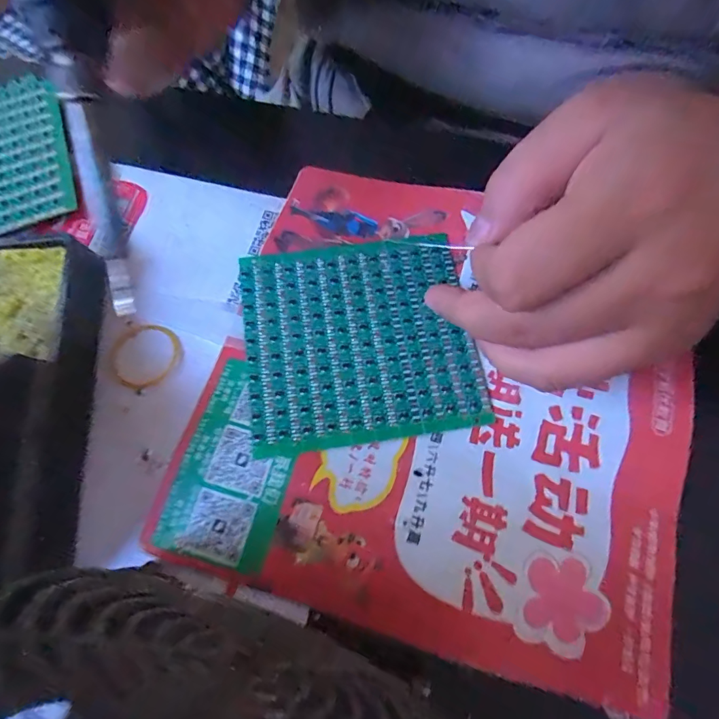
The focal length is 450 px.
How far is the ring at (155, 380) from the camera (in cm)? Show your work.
Edges: (109, 355), (182, 355)
Physical span ≈ 3.4 cm
Span in pixels = 182 - 109 = 73 px
Distance = focal length · physical span / span in pixels = 450 · 3.4 / 73 = 21.0 cm
